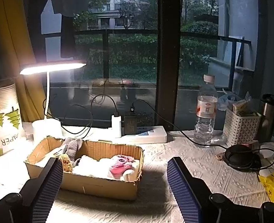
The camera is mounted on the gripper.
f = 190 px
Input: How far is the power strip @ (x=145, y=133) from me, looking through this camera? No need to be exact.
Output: About 617 millimetres.
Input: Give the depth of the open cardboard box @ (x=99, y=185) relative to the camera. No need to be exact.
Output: About 364 millimetres.
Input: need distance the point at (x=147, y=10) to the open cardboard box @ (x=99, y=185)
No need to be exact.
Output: About 620 millimetres.
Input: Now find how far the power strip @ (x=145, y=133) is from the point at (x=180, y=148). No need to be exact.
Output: About 122 millimetres.
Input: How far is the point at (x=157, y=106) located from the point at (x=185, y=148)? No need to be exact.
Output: About 209 millimetres.
